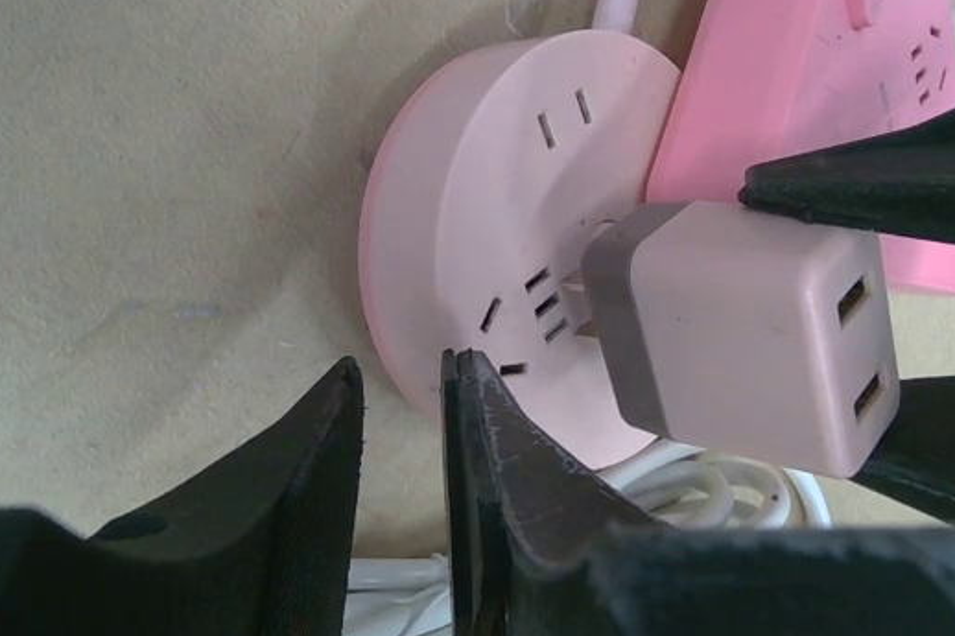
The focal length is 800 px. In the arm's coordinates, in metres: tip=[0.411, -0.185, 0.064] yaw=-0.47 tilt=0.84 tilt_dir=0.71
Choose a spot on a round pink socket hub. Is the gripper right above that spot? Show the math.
Round pink socket hub: at (493, 209)
Spot straight below the gripper: (378, 341)
Error right in the image ≈ 0.019 m
Error up in the image ≈ 0.029 m
Image right, in the arm's axes = (cos(yaw), sin(yaw)) = (cos(-0.47), sin(-0.47)) = (0.892, -0.453)
Image up, in the arm's axes = (-sin(yaw), cos(yaw)) = (0.453, 0.892)
Move = error right × image right + error up × image up = 0.019 × (0.892, -0.453) + 0.029 × (0.453, 0.892) = (0.030, 0.017) m
New position = tip + move = (0.411, -0.185) + (0.030, 0.017) = (0.441, -0.168) m
Length of the move = √(0.030² + 0.017²) = 0.034 m
Lined up (within 0.02 m)? 0.034 ≥ 0.02, so no
